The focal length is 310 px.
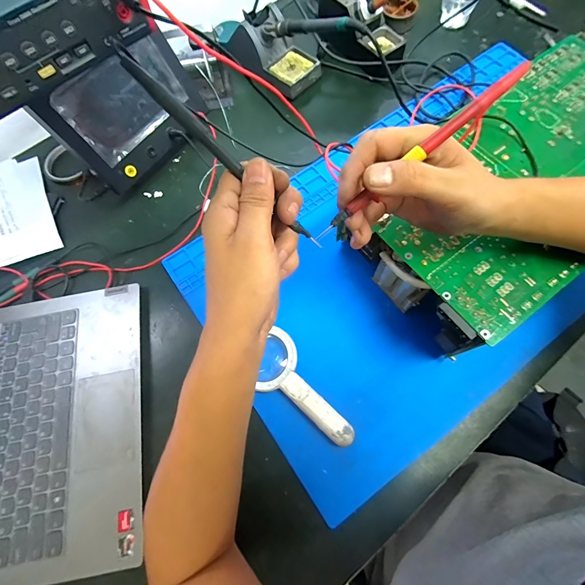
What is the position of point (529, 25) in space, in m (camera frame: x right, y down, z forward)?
(0.434, -0.489, 0.565)

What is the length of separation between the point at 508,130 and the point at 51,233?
641 millimetres

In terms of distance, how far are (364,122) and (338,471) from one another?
0.527 metres

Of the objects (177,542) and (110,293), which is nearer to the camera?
(177,542)

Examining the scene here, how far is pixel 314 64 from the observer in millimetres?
543

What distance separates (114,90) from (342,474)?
1.876 ft

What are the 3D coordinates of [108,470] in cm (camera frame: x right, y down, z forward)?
(-21.0, 20.3, 35.3)

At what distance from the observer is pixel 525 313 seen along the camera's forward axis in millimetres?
278

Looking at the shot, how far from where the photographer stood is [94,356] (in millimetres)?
400

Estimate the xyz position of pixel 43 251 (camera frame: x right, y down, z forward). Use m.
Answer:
(-0.378, -0.062, 0.469)

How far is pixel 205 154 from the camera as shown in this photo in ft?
1.570

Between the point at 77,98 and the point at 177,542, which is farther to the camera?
the point at 77,98

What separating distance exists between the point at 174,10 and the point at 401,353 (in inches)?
30.99

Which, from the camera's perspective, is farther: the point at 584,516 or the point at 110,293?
the point at 110,293

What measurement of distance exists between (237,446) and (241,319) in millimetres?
140

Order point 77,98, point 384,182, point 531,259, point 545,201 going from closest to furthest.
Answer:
point 384,182 < point 545,201 < point 531,259 < point 77,98

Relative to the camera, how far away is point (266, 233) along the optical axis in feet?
0.641

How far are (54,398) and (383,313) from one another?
0.431m

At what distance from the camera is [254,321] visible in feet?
0.647

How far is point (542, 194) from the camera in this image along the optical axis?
9.20 inches

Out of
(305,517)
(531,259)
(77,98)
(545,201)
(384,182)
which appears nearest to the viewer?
(384,182)

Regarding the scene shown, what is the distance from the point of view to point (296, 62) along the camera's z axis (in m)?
0.554

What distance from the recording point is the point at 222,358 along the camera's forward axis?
20.4cm
